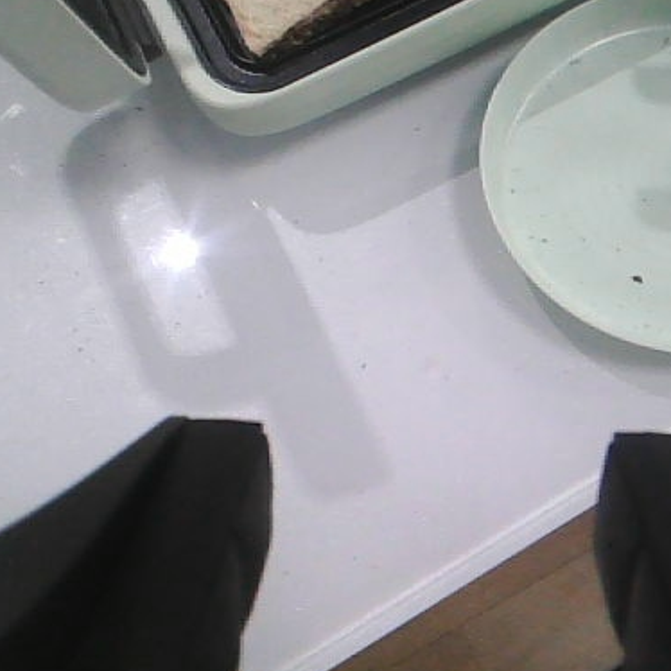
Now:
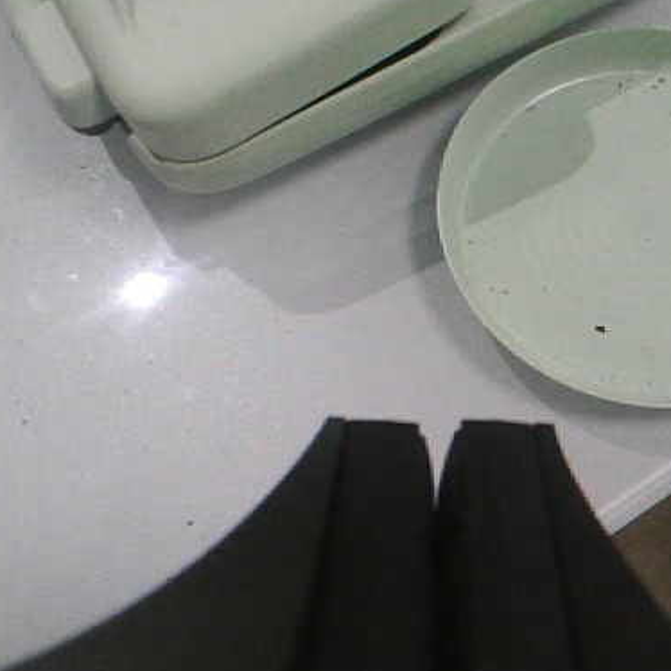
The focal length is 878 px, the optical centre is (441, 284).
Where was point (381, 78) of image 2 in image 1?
[429, 24]
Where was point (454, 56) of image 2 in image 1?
[502, 5]
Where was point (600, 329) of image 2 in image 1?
[637, 279]
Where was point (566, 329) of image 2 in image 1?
[602, 278]
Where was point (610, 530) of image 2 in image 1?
hidden
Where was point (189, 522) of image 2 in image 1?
hidden
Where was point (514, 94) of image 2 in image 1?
[559, 45]
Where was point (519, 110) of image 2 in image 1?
[564, 62]
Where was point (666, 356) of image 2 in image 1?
out of view
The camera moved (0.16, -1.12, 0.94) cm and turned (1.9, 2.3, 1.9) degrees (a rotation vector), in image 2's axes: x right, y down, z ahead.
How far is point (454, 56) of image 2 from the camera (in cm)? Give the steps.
In image 1: (502, 5)
Lens distortion: small
Without the rotation = (502, 5) rotated by (-1.9, -2.3, -1.9) degrees = (458, 36)
Parallax in y = 36 − 56 = -20 px
Pixels from centre = 36 − 284 = -248 px
Depth = (focal length × move down − pixels from centre × move ahead) ÷ parallax = (878 × (-1.12) − (-248) × 0.94) ÷ (-20) = (-983.36 − (-233.12)) ÷ (-20) = -750.24 ÷ (-20) = 37.5 cm
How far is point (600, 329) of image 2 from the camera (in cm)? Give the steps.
In image 1: (637, 279)
Lens distortion: small
Without the rotation = (637, 279) rotated by (-1.9, -2.3, -1.9) degrees = (601, 302)
Parallax in y = 302 − 329 = -27 px
Pixels from centre = 302 − 284 = 18 px
Depth = (focal length × move down − pixels from centre × move ahead) ÷ parallax = (878 × (-1.12) − 18 × 0.94) ÷ (-27) = (-983.36 − 16.92) ÷ (-27) = -1000.28 ÷ (-27) = 37.0 cm
